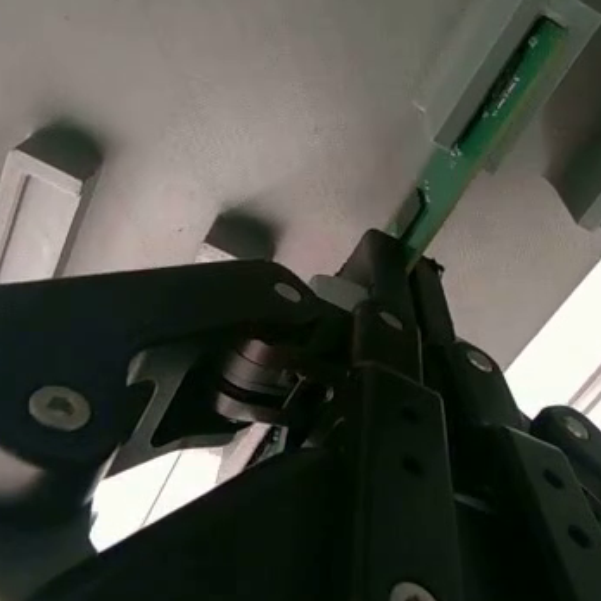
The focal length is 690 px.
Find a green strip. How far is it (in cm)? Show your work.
Pixel: (448, 171)
Edge pixels: (402, 239), (557, 26)
Size in pixels = sqrt((557 - 402)^2 + (239 - 26)^2) = 263 px
Real size ≈ 5.6 cm
Distance from the camera = focal length * real size / size in pixels = 690 * 5.6 / 263 = 14.7 cm
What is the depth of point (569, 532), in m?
0.087
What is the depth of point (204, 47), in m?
0.150
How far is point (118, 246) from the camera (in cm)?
17.6
